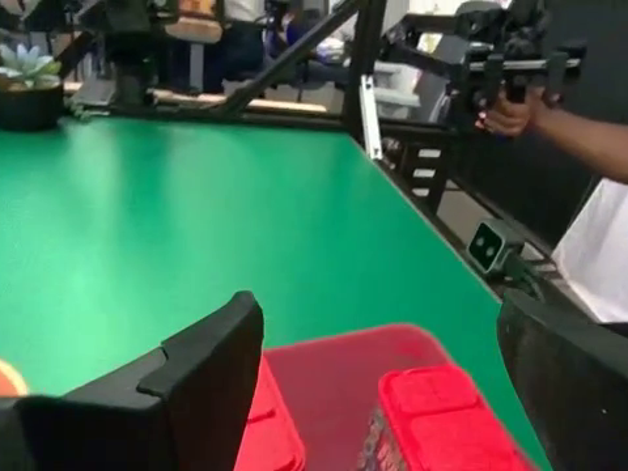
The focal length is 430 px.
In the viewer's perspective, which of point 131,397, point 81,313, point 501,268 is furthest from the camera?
point 501,268

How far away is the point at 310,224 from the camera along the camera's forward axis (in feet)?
1.584

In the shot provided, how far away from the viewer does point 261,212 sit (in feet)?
1.609

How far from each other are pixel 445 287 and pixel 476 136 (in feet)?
1.975

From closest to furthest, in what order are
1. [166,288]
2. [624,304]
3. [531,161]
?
[166,288] < [624,304] < [531,161]

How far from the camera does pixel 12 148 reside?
0.537 metres

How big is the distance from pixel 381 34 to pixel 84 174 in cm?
54.4

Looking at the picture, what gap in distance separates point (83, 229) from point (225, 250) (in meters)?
0.136

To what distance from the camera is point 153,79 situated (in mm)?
689

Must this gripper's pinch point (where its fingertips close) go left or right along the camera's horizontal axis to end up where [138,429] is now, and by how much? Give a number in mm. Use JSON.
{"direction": "left", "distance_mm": 39}

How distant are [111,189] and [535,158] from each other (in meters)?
2.100

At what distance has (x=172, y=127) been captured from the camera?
0.676 m

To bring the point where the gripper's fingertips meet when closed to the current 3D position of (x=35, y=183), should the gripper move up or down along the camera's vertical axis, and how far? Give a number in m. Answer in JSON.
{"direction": "up", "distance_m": 0.076}

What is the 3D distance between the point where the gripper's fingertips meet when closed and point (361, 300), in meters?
0.275

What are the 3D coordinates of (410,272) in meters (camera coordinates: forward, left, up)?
(0.427, -0.098, -0.038)

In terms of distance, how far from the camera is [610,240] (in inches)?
59.18

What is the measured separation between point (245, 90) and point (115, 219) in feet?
1.251

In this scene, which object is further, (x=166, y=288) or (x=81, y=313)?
(x=166, y=288)

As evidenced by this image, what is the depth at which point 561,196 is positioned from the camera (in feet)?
6.260

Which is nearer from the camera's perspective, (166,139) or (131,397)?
(131,397)

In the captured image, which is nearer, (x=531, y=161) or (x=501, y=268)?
(x=501, y=268)

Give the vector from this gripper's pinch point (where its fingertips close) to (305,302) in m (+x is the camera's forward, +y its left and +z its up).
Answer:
(0.258, 0.024, -0.038)

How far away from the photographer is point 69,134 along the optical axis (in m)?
0.599

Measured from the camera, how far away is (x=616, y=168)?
59.2 centimetres

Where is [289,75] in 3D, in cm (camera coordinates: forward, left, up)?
(76.8, 4.2, 28.8)

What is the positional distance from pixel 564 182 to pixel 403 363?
78.93 inches

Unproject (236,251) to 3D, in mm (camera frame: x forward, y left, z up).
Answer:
(418, 75, -16)
